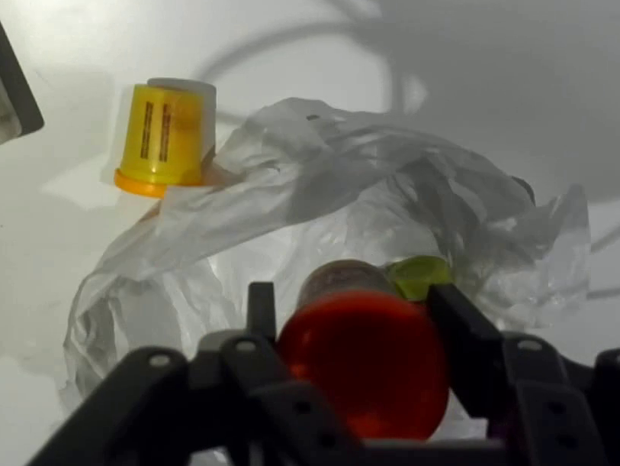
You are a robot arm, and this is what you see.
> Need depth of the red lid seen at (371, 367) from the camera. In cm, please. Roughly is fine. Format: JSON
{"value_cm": 14}
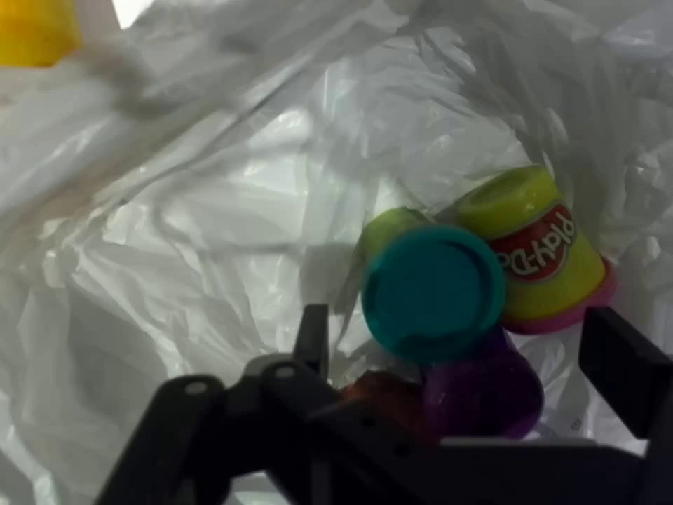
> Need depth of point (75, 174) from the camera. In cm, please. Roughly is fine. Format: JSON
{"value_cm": 13}
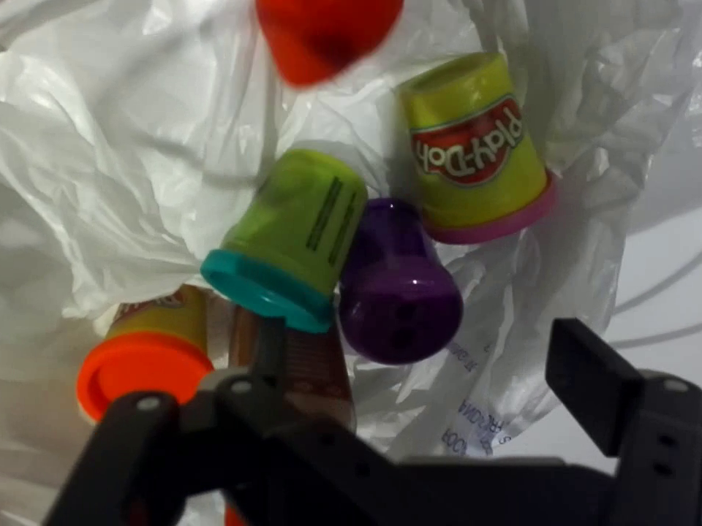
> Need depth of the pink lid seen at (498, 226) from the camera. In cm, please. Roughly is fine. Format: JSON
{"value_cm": 19}
